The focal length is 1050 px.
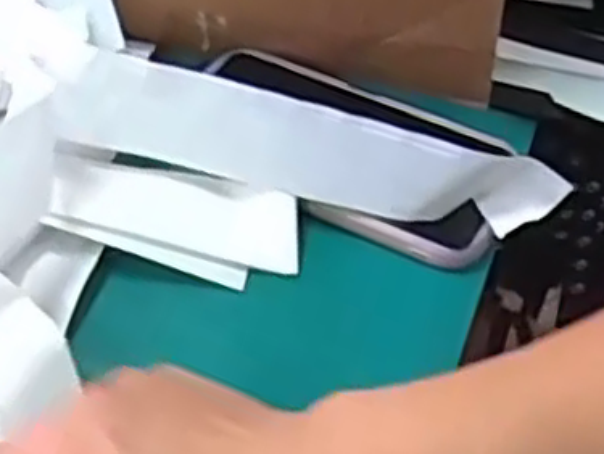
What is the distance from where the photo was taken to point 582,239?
0.919m

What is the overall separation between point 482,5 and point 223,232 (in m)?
0.162

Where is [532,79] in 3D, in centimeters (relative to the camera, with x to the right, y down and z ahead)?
(12.5, -8.0, 56.5)

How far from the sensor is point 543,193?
1.559ft

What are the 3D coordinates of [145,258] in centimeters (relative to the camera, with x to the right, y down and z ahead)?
(-6.9, 1.4, 47.0)

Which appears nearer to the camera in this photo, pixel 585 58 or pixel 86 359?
pixel 86 359

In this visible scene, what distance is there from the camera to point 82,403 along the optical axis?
1.018 ft

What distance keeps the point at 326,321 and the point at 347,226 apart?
1.86 inches

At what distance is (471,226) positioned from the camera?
19.22 inches

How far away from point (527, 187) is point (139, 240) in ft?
0.580

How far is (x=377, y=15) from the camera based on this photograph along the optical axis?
52.0 centimetres

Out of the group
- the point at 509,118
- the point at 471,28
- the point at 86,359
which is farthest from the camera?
the point at 509,118

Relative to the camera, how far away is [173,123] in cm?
47.9

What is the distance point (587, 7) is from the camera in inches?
23.65

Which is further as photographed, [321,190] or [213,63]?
[213,63]

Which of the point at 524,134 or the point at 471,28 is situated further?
the point at 524,134

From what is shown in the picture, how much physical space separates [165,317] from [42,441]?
16.7cm

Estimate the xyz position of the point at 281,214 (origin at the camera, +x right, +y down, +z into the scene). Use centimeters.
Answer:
(-1.0, -0.6, 48.7)

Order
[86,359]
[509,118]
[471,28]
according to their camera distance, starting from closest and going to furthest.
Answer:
[86,359]
[471,28]
[509,118]

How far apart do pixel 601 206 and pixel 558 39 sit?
0.338 metres

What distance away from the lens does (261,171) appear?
482 mm

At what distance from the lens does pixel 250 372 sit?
1.528ft

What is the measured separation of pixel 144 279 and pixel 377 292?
10.6 cm
